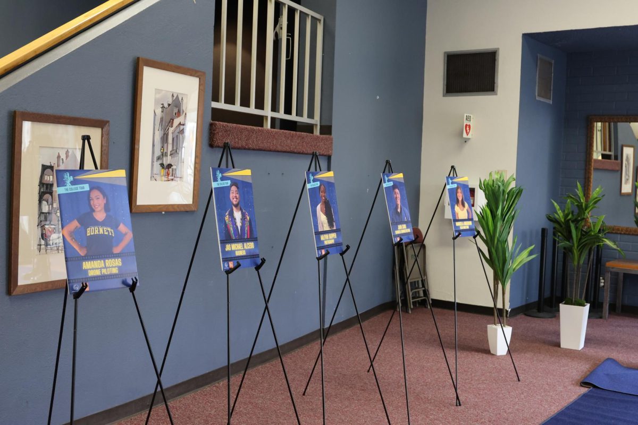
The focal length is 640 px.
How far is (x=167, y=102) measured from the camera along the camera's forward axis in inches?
131

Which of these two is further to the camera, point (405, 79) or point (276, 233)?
point (405, 79)

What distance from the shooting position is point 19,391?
2705 mm

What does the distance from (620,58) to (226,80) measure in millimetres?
3913

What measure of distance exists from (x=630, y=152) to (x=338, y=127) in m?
3.27

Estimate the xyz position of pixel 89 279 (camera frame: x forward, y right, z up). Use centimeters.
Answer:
(223, -80, -23)

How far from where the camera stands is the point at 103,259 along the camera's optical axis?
2.30m

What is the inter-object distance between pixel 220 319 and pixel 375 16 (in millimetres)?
2947

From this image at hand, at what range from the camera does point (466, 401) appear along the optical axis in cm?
372

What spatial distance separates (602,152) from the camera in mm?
6504

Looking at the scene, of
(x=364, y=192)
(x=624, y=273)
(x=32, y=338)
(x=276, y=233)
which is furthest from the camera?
(x=624, y=273)

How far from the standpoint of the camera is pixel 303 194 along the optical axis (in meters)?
4.55

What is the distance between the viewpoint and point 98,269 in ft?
7.48

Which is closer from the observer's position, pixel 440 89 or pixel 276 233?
pixel 276 233

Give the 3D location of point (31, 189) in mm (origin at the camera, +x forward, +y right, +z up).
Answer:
(2672, -1199, 97)

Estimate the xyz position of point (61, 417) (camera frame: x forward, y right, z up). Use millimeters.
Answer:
(2906, -1170, -931)

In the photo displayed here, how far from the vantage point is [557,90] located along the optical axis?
6590 millimetres

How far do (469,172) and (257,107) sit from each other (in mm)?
2137

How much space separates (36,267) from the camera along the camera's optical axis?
273 centimetres

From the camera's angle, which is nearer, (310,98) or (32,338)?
(32,338)

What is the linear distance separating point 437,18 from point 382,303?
2793 mm

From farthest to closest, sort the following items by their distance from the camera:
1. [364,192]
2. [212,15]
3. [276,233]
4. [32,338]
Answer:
1. [364,192]
2. [276,233]
3. [212,15]
4. [32,338]

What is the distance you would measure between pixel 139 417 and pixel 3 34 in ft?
9.29
